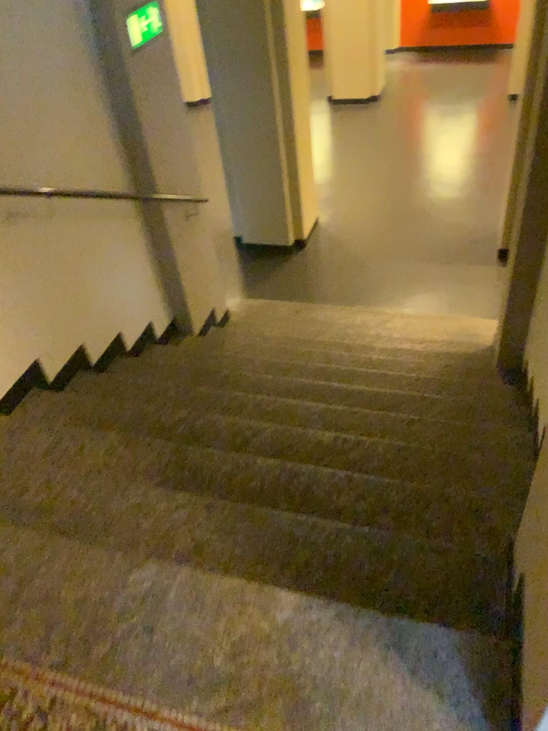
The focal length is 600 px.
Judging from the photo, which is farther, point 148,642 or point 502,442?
point 502,442

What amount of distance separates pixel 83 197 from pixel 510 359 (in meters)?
2.34

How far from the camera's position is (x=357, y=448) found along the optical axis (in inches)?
92.7

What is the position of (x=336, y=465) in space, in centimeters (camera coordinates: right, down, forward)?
(23, 39, 220)

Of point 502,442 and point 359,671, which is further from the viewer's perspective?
point 502,442

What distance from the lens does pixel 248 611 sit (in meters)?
1.35

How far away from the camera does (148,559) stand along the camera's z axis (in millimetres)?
1608

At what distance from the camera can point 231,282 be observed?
476 centimetres

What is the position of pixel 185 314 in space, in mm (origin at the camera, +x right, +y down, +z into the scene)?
(-593, -297, 4102)

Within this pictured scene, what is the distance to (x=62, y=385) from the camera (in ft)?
9.68

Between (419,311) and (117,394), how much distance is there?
116 inches

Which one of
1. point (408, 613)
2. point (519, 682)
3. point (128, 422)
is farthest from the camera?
point (128, 422)

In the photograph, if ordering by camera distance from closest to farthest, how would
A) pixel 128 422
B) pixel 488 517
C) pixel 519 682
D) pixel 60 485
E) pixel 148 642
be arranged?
pixel 519 682 < pixel 148 642 < pixel 488 517 < pixel 60 485 < pixel 128 422

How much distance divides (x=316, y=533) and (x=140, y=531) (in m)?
0.50

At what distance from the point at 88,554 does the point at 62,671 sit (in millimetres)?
278

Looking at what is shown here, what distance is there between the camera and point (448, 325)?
15.0 ft

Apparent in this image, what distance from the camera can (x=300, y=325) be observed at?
441 cm

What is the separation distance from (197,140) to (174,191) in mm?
397

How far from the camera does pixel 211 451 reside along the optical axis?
7.54ft

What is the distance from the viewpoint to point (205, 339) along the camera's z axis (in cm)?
402

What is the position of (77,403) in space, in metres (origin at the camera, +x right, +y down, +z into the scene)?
(-0.89, 0.20, 2.73)

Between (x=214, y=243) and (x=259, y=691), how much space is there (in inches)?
135

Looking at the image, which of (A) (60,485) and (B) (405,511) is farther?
(A) (60,485)
